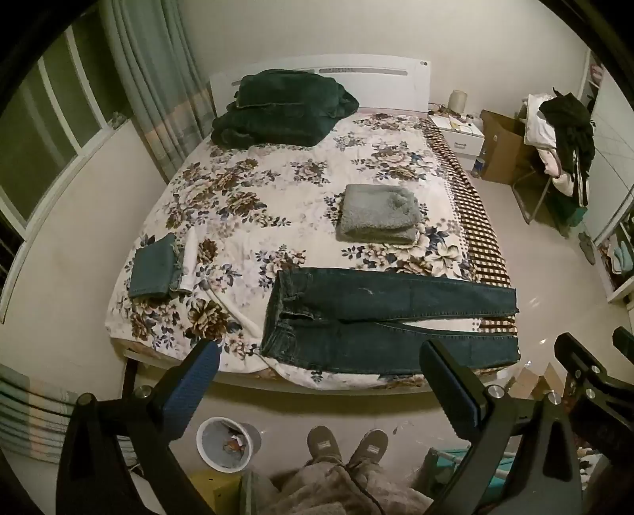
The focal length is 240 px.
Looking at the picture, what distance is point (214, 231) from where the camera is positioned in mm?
782

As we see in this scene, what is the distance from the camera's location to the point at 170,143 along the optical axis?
1.060 metres

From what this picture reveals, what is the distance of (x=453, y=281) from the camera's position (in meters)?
0.594

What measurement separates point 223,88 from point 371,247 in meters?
1.563

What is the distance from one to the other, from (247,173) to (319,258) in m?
0.546

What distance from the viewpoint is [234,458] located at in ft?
2.079

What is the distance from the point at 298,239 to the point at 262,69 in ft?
4.382

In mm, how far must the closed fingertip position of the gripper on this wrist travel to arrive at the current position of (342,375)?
465

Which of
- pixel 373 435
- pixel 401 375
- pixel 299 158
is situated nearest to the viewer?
pixel 401 375

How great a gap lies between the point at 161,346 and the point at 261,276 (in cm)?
38.1

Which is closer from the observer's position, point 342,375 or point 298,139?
point 342,375

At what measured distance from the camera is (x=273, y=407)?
784 millimetres

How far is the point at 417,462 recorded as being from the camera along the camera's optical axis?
24.03 inches

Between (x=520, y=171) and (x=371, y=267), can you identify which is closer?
(x=371, y=267)

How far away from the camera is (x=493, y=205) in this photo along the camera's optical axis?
1.342 meters

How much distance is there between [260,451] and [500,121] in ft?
8.116

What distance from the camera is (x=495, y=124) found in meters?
1.147

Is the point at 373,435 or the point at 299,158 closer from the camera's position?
the point at 373,435

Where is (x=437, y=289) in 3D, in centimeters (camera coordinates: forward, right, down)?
(59.0, 31.0, 6.7)

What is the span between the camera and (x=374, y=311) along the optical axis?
57.8 cm

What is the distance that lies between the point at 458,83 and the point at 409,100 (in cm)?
43.7

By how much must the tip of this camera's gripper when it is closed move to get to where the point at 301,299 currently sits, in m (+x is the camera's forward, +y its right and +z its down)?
(0.480, -0.046, 0.054)

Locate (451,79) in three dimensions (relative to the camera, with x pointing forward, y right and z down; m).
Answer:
(1.139, 0.919, -1.291)

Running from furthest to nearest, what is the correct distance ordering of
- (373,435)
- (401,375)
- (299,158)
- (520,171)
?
(520,171) > (299,158) > (373,435) > (401,375)

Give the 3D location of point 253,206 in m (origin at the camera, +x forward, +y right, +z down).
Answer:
(0.828, -0.237, -0.202)

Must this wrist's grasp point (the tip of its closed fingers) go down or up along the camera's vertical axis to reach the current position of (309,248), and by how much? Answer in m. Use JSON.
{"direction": "up", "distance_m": 0.081}

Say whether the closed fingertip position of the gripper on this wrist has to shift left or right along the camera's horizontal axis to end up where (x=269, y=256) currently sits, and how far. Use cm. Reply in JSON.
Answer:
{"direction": "left", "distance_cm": 14.6}
